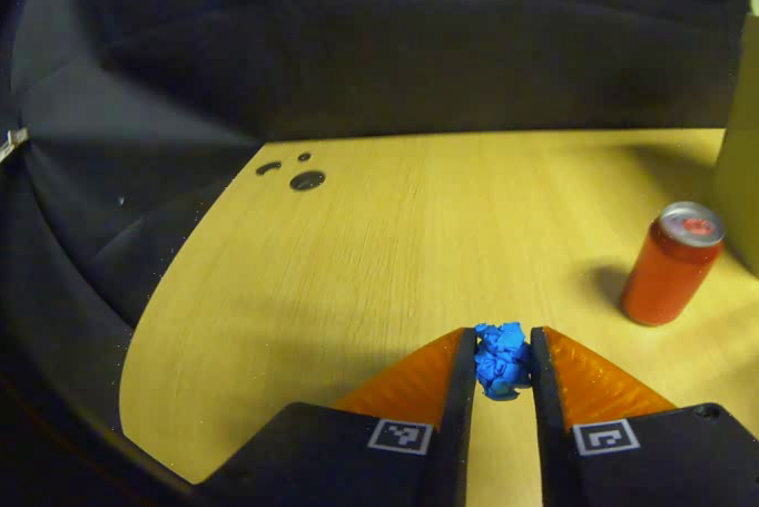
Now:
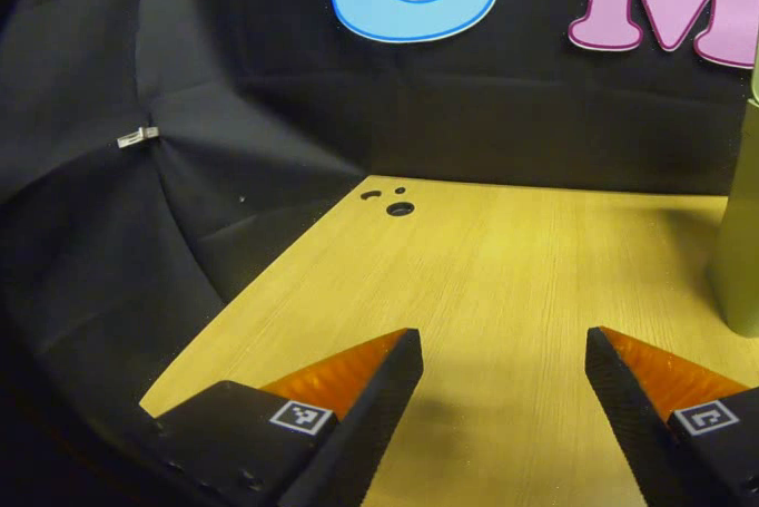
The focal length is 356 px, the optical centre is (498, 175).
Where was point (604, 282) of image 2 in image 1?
[593, 237]
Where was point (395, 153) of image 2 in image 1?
[296, 110]
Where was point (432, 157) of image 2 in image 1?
[342, 109]
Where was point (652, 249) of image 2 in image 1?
[637, 192]
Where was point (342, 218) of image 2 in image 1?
[237, 203]
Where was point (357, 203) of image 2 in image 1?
[253, 180]
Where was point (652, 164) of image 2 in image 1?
[615, 97]
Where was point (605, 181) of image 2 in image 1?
[560, 120]
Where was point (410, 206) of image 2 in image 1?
[319, 175]
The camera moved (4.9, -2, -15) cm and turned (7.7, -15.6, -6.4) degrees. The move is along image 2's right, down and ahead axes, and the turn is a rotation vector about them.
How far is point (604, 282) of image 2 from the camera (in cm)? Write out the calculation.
Same point in image 1: (593, 237)
Lens distortion: too large to triangulate
Estimated depth ≈ 47.3 cm
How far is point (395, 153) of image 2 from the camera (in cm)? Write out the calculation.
Same point in image 1: (296, 110)
Lens distortion: too large to triangulate
Estimated depth ≈ 70.1 cm
